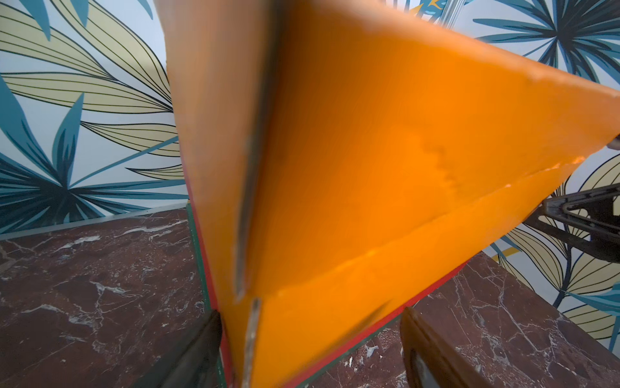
At what distance from the camera does the spot at column 120, row 119 appear?
a) 38 cm
b) 75 cm
c) 19 cm
d) 149 cm

a) 38 cm

Which is nearer to us in this shot, the spot at column 169, row 233 or the spot at column 414, row 333?
a) the spot at column 414, row 333
b) the spot at column 169, row 233

a) the spot at column 414, row 333

how far away is the spot at column 67, row 45 from the camera in this shot
a) 50 cm
b) 31 cm

b) 31 cm

Which is nearer in depth, the spot at column 490, row 296 or the spot at column 519, row 376?
a) the spot at column 519, row 376
b) the spot at column 490, row 296

a) the spot at column 519, row 376

Give the 3D distance separating the spot at column 169, row 233 and the spot at column 414, row 333.
a) 94 cm
b) 47 cm

b) 47 cm

